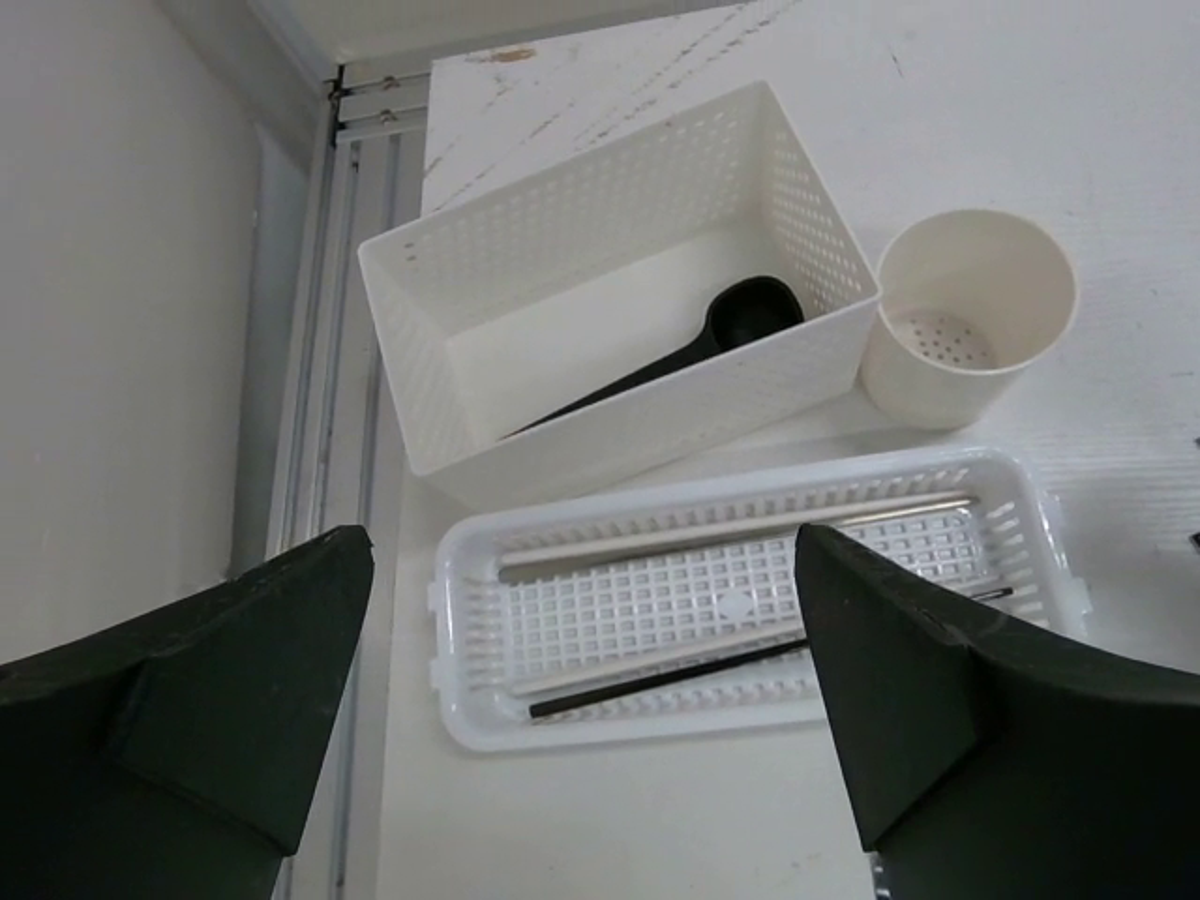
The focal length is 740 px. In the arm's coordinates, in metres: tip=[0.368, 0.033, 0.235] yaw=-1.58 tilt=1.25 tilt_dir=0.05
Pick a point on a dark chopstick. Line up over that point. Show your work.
Dark chopstick: pixel (647, 683)
Going straight down, the gripper lands at: (682, 646)
Error right in the image ~ -0.018 m
Error up in the image ~ -0.016 m
Image right, in the arm's axes = (cos(yaw), sin(yaw)) = (cos(-1.58), sin(-1.58)) = (-0.009, -1.000)
Image up, in the arm's axes = (-sin(yaw), cos(yaw)) = (1.000, -0.009)
Move = error right * image right + error up * image up = -0.018 * (-0.009, -1.000) + (-0.016) * (1.000, -0.009) = (-0.016, 0.018) m
Target = tip + move = (0.368, 0.033) + (-0.016, 0.018) = (0.352, 0.051) m
Distance to move = sqrt((-0.016)**2 + 0.018**2) = 0.024 m
Lined up to begin with (within 0.02 m)? 0.024 >= 0.02, so no
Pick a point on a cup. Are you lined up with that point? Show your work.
Cup: pixel (981, 299)
Going straight down, the gripper lands at: (682, 646)
Error right in the image ~ 0.153 m
Error up in the image ~ 0.154 m
Image right, in the arm's axes = (cos(yaw), sin(yaw)) = (cos(-1.58), sin(-1.58)) = (-0.009, -1.000)
Image up, in the arm's axes = (-sin(yaw), cos(yaw)) = (1.000, -0.009)
Move = error right * image right + error up * image up = 0.153 * (-0.009, -1.000) + 0.154 * (1.000, -0.009) = (0.153, -0.154) m
Target = tip + move = (0.368, 0.033) + (0.153, -0.154) = (0.521, -0.121) m
Distance to move = sqrt(0.153**2 + (-0.154)**2) = 0.217 m
Lined up (within 0.02 m)? 0.217 >= 0.02, so no
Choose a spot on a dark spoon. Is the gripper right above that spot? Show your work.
Dark spoon: pixel (756, 308)
Going straight down, the gripper lands at: (682, 646)
Error right in the image ~ 0.047 m
Error up in the image ~ 0.164 m
Image right, in the arm's axes = (cos(yaw), sin(yaw)) = (cos(-1.58), sin(-1.58)) = (-0.009, -1.000)
Image up, in the arm's axes = (-sin(yaw), cos(yaw)) = (1.000, -0.009)
Move = error right * image right + error up * image up = 0.047 * (-0.009, -1.000) + 0.164 * (1.000, -0.009) = (0.164, -0.048) m
Target = tip + move = (0.368, 0.033) + (0.164, -0.048) = (0.532, -0.015) m
Distance to move = sqrt(0.164**2 + (-0.048)**2) = 0.171 m
Lined up (within 0.02 m)? 0.171 >= 0.02, so no
